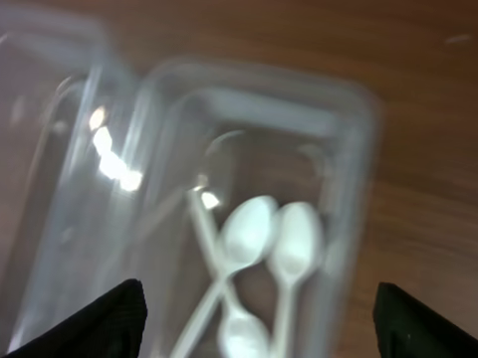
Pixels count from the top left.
<question>left or right of the gripper, the white spoon located at 294,260?
A. left
B. right</question>
<answer>B.</answer>
<question>What is the depth value of the white spoon located at 294,260?
A. 259 millimetres
B. 444 millimetres</question>
<answer>A.</answer>
